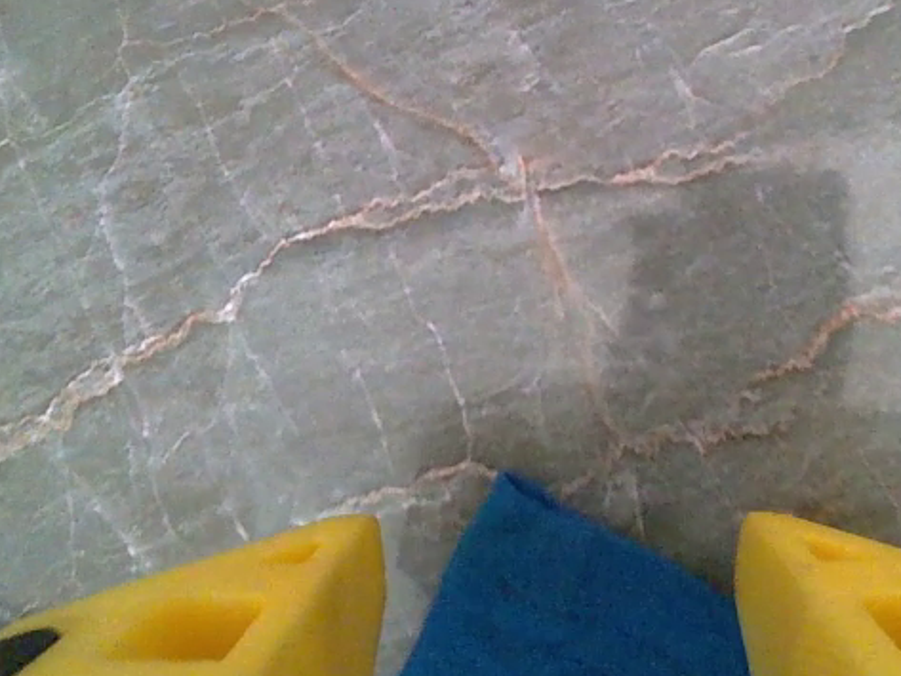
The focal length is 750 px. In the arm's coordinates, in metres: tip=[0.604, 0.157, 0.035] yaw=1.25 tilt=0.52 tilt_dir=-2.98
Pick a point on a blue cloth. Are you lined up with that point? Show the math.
Blue cloth: pixel (559, 627)
Where the gripper would land: (572, 529)
Error right in the picture ≈ -0.003 m
Error up in the picture ≈ -0.014 m
Picture right, in the arm's axes = (cos(yaw), sin(yaw)) = (cos(1.25), sin(1.25)) = (0.315, 0.949)
Picture up, in the arm's axes = (-sin(yaw), cos(yaw)) = (-0.949, 0.315)
Move = error right · picture right + error up · picture up = -0.003 · (0.315, 0.949) + (-0.014) · (-0.949, 0.315) = (0.012, -0.007) m
Goal = tip + move = (0.604, 0.157) + (0.012, -0.007) = (0.616, 0.150) m
Length of the move = √(0.012² + (-0.007)²) = 0.014 m
Lined up (within 0.02 m)? 0.014 < 0.02, so yes
